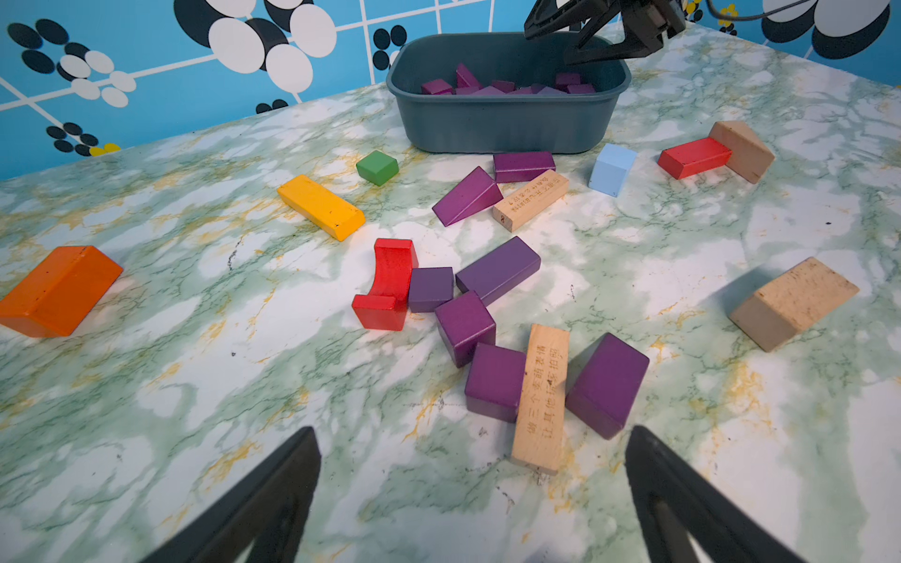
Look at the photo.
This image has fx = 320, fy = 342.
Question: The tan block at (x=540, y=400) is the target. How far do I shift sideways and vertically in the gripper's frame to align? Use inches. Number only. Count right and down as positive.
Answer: [1.7, 2.3]

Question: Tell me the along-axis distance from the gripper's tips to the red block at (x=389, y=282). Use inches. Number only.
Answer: 5.5

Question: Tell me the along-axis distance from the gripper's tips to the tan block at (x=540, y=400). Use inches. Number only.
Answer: 2.6

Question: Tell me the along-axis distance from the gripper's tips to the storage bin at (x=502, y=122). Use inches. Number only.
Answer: 10.8

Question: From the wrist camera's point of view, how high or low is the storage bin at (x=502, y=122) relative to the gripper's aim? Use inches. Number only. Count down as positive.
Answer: -2.5

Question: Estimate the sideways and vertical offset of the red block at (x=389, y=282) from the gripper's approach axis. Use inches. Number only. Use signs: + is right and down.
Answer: [-2.2, 1.1]

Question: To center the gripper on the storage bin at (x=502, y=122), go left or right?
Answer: right

